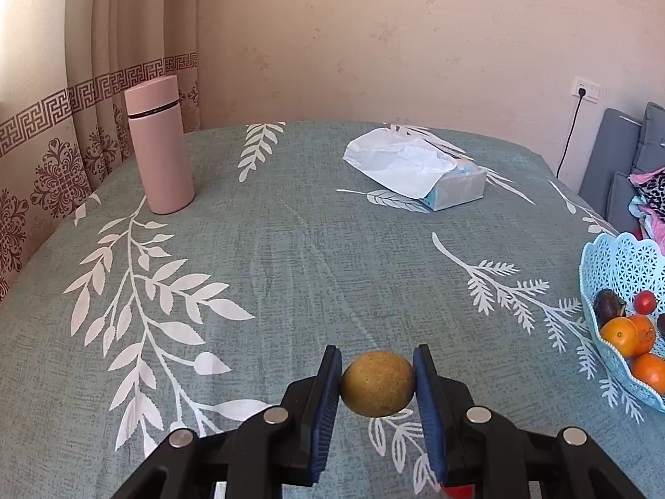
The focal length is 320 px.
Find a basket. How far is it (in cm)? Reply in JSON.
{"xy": [624, 264], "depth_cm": 27.5}
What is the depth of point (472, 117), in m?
1.078
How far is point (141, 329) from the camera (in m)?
0.203
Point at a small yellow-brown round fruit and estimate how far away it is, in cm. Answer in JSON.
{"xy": [379, 383], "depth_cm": 10.5}
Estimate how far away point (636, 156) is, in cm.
110.3
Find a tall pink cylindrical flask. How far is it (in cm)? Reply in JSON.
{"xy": [153, 106], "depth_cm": 24.0}
